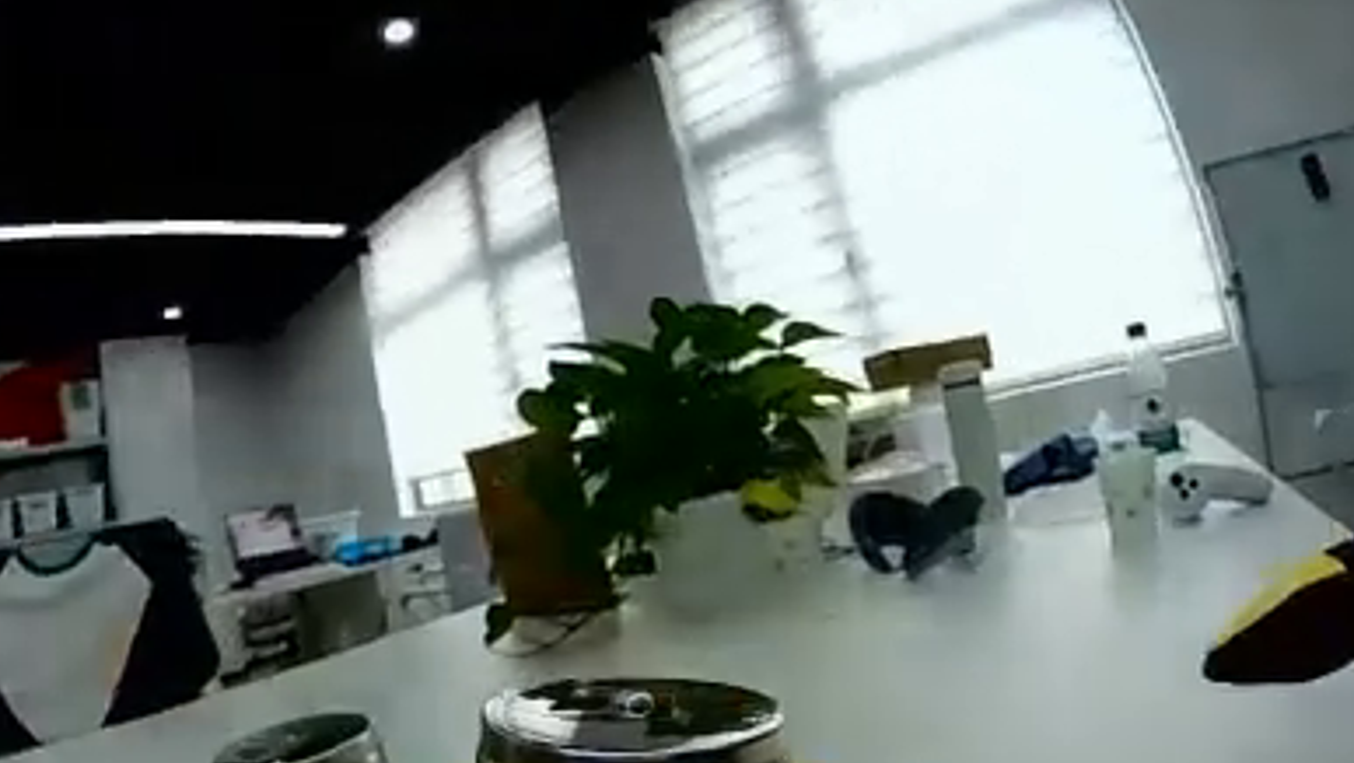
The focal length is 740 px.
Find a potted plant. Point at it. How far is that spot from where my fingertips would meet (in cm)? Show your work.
Where the fingertips would meet: pixel (624, 740), depth ≈ 12.4 cm
Potted plant: pixel (670, 425), depth ≈ 83.2 cm
Ahead = object depth − fingertip depth = 83.2 − 12.4 = 70.8 cm
Right of the fingertips ≈ 3.8 cm
Down from the fingertips ≈ -8.6 cm
Straight-line distance = √(ahead² + right² + down²) = √(70.8² + 3.8² + (-8.6)²) = 71.4 cm
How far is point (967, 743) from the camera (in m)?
0.345
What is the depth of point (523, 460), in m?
0.979
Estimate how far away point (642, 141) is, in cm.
275.9
